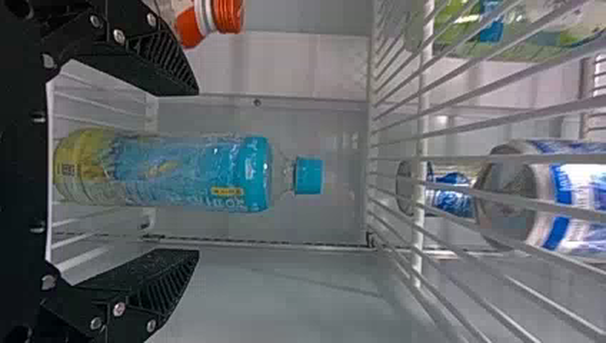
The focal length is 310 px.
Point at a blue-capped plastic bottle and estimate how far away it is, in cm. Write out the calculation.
Pixel: (226, 173)
Edge pixels: (187, 204), (190, 137)
Span in pixels = √((190 - 187)² + (204 - 137)²) = 67 px
Physical span ≈ 5.3 cm
Distance = focal length · physical span / span in pixels = 310 · 5.3 / 67 = 24.5 cm
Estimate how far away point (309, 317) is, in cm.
21.5
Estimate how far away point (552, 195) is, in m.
0.12
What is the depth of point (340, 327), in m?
0.20
